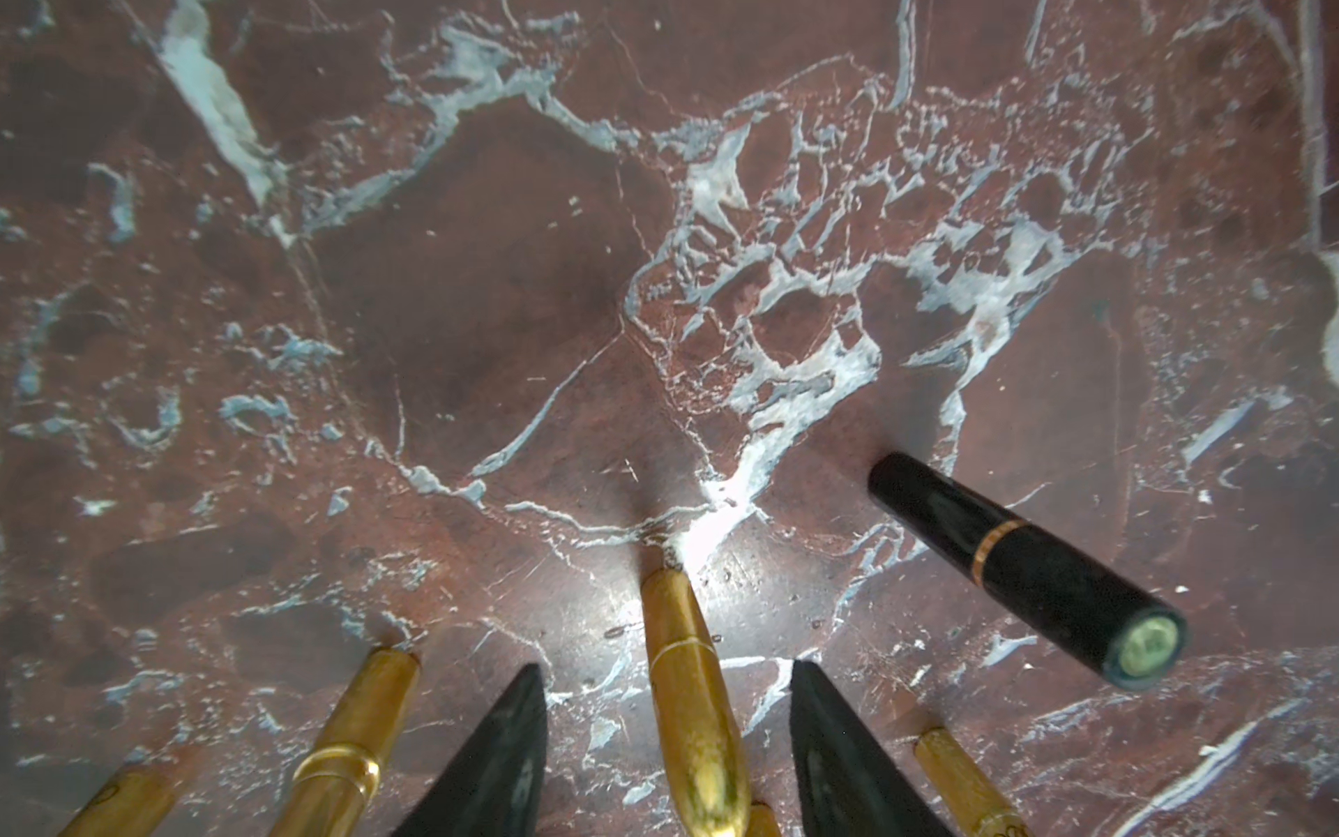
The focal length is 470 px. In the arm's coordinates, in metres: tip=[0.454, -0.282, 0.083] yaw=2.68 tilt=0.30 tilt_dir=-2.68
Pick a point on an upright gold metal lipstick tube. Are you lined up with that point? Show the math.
Upright gold metal lipstick tube: at (696, 724)
Spot straight below the gripper: (634, 537)
Offset right in the image ~ 0.007 m
Offset up in the image ~ -0.016 m
Image right, in the arm's axes = (cos(yaw), sin(yaw)) = (cos(2.68), sin(2.68)) = (-0.895, 0.445)
Image up, in the arm's axes = (-sin(yaw), cos(yaw)) = (-0.445, -0.895)
Move = offset right * image right + offset up * image up = 0.007 * (-0.895, 0.445) + (-0.016) * (-0.445, -0.895) = (0.001, 0.017) m
Goal = tip + move = (0.454, -0.282) + (0.001, 0.017) = (0.455, -0.265) m
Distance to move = sqrt(0.001**2 + 0.017**2) = 0.017 m
Lined up (within 0.02 m)? 0.017 < 0.02, so yes
